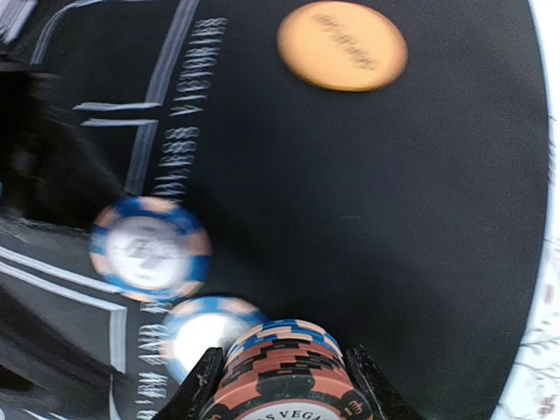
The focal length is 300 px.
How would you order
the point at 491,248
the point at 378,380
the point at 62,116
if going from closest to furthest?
the point at 378,380 → the point at 491,248 → the point at 62,116

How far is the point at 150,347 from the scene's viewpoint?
0.323 feet

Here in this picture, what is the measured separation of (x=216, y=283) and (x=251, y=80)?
0.259 ft

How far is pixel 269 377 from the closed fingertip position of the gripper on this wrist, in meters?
0.04

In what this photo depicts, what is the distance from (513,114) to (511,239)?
56mm

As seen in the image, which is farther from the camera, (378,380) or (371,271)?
(371,271)

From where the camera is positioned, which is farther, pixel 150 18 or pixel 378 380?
pixel 150 18

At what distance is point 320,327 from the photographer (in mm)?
87

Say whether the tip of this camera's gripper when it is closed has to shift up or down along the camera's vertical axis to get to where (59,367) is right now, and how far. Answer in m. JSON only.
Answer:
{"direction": "down", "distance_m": 0.022}

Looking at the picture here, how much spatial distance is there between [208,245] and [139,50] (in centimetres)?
9.9

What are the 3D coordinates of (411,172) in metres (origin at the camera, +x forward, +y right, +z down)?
(0.101, 0.047, -0.013)

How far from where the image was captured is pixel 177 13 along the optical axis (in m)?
0.12

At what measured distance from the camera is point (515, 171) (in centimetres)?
9.8

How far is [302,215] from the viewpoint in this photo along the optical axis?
0.336 ft

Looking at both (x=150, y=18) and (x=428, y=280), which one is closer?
(x=428, y=280)

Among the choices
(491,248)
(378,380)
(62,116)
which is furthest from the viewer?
(62,116)

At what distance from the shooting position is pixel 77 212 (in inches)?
4.25

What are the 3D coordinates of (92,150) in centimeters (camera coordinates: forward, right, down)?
(11.1, -8.3, -2.6)

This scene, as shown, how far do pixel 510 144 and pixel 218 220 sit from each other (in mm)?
125

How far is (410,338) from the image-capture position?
93mm

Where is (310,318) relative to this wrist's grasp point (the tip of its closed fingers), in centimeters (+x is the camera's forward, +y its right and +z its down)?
(0.4, 0.8, -1.5)

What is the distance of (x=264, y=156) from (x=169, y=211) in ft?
0.13

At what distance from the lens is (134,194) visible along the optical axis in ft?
0.35

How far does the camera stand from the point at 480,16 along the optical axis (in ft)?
0.35

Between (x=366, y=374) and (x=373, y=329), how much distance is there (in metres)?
0.03

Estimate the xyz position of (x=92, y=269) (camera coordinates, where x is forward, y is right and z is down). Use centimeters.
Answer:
(10.4, -7.8, 2.5)

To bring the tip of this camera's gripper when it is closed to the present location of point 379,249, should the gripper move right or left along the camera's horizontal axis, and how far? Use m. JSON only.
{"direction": "right", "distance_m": 0.032}
